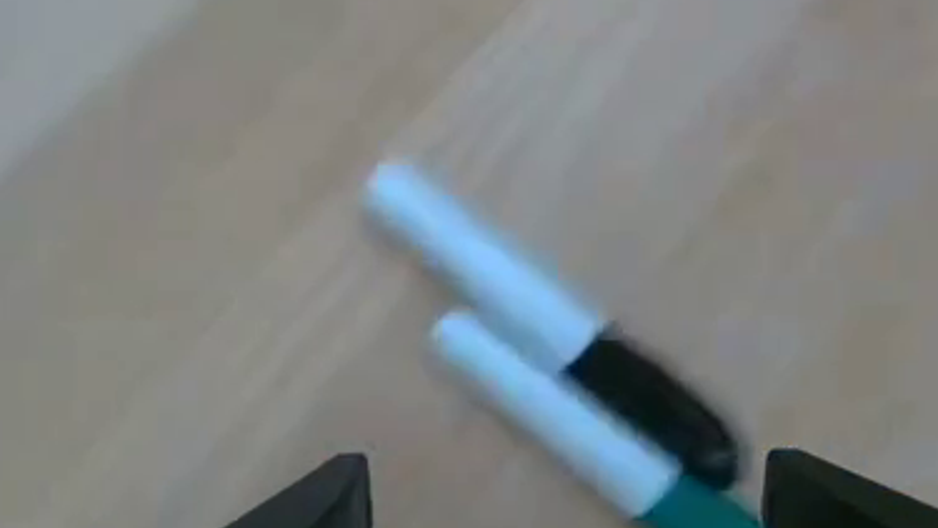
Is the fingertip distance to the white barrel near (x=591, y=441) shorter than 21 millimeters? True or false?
false
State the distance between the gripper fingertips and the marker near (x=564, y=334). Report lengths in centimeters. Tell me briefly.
Right now, the marker near (x=564, y=334) is 5.1 centimeters from the gripper tips.
